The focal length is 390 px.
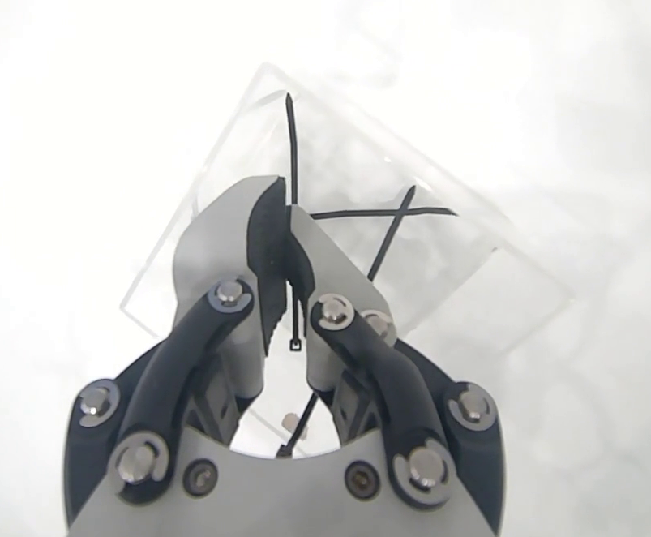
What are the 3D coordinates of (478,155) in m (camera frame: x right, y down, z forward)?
(0.048, -0.036, 0.124)

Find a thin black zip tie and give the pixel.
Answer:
(293, 152)

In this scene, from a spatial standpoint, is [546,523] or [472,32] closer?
[472,32]

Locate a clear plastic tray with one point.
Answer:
(480, 282)

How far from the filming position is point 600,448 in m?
0.163

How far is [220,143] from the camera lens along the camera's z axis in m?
0.136

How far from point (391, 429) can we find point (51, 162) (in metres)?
0.174

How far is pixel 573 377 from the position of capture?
0.499 feet

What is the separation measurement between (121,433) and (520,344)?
0.134 metres

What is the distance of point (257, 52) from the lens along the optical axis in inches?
4.72

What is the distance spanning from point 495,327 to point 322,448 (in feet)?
0.316

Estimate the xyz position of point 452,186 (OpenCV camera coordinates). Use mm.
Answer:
(41, -27, 129)

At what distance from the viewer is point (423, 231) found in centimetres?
13.8

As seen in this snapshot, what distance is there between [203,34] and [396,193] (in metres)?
0.087

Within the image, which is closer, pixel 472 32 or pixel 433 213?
pixel 472 32

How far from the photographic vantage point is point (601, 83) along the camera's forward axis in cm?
10.9

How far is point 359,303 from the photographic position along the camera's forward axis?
0.315 feet

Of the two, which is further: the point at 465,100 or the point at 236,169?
the point at 236,169

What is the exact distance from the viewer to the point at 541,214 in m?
0.129
